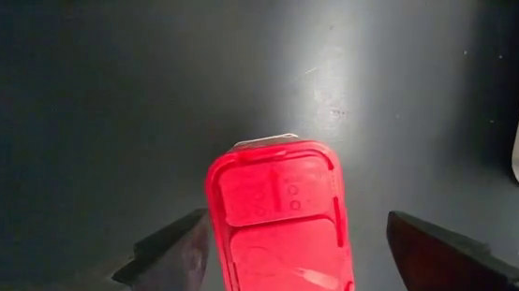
### Can you tell me the distance from the gripper's fingers to the red box near x=279, y=242 in cm? Just the number.
1.2

